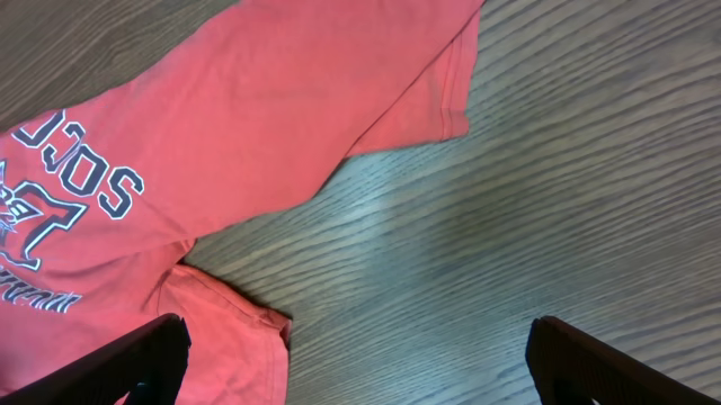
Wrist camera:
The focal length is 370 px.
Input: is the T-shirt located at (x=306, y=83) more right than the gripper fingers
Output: nope
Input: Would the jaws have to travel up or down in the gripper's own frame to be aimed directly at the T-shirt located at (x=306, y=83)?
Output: up
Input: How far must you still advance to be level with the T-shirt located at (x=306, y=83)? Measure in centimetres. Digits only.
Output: 21.9
